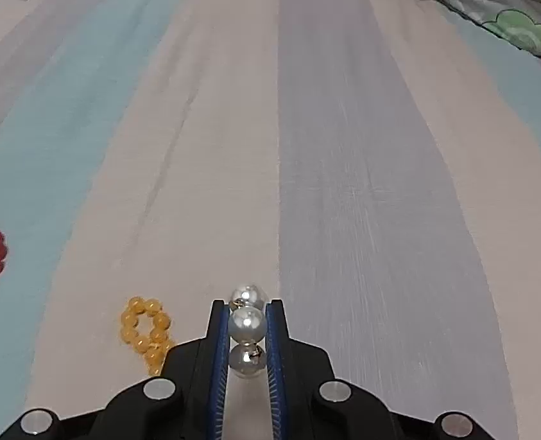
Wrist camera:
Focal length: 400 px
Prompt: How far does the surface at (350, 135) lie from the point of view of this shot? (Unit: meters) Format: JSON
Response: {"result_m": 0.347}

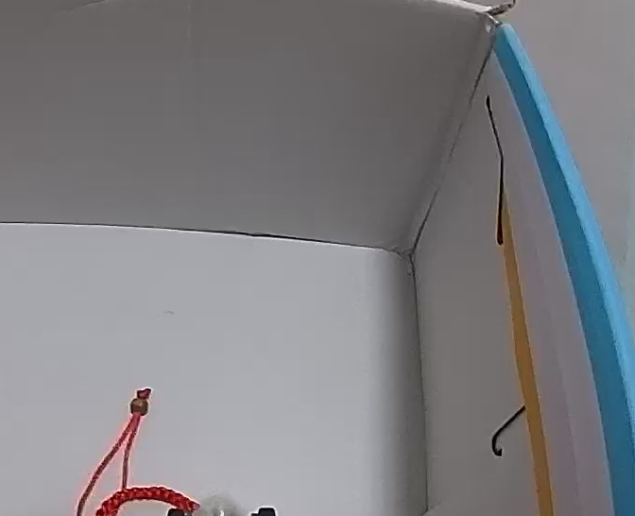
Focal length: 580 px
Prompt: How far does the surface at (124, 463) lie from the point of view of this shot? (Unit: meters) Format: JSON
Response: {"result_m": 0.182}

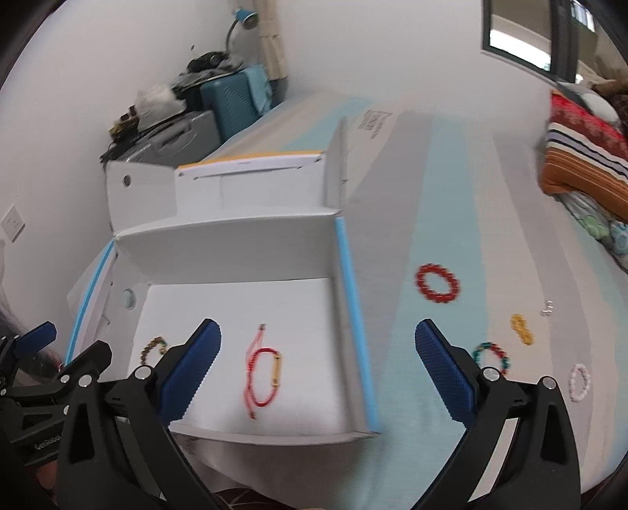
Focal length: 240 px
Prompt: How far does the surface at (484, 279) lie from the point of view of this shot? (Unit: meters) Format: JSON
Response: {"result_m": 0.356}

